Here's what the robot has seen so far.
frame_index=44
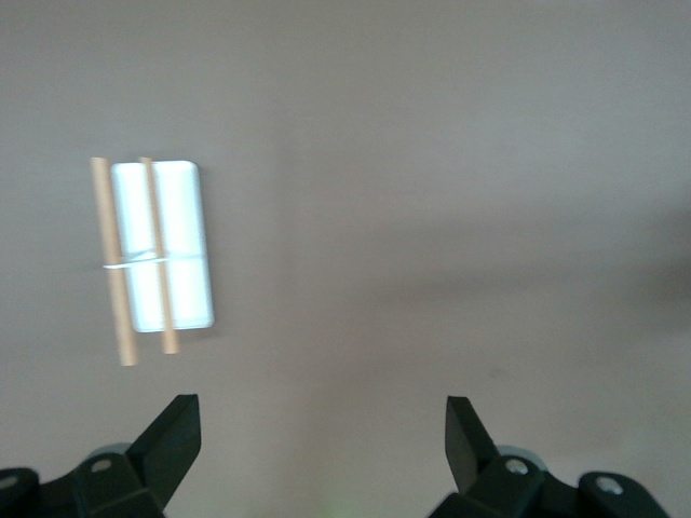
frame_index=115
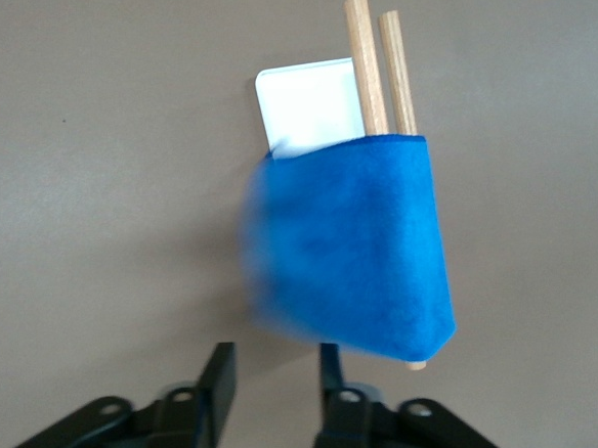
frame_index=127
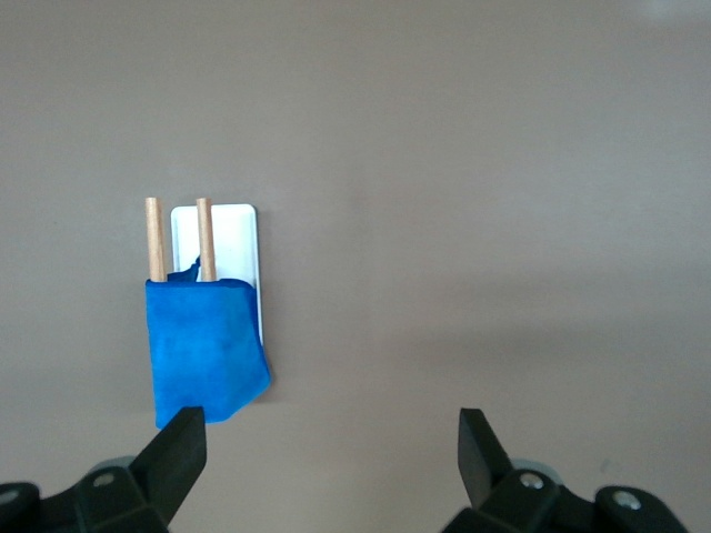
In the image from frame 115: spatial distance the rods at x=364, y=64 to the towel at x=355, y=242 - 11 cm.
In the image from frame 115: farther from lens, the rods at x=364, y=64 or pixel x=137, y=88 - Pixel x=137, y=88.
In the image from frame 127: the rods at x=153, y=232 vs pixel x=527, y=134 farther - Pixel x=527, y=134.
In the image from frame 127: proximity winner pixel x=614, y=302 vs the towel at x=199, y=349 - The towel at x=199, y=349.
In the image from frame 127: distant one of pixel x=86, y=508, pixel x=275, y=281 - Pixel x=275, y=281.
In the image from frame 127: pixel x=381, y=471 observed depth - 57 cm.
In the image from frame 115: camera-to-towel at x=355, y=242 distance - 26 cm.
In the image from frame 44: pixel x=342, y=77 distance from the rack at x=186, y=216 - 30 cm.
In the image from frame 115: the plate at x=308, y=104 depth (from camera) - 37 cm.
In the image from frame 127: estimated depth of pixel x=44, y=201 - 55 cm.
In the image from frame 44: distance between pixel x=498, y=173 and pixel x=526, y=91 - 13 cm.
